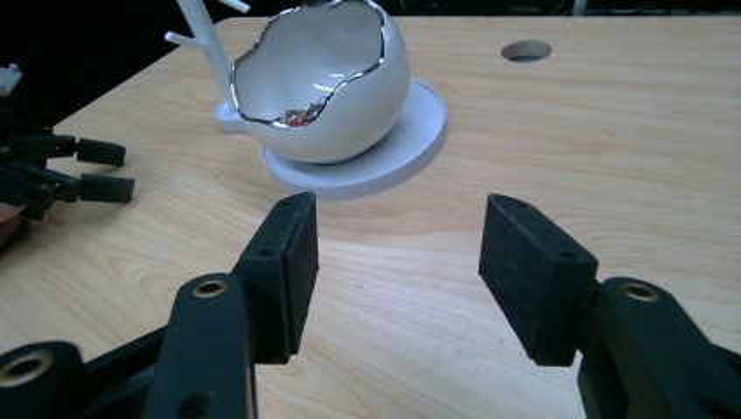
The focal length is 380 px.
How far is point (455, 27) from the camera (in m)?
0.470
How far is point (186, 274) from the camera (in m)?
0.276
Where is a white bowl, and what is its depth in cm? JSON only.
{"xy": [320, 75], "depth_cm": 33.6}
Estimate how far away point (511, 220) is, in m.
0.088
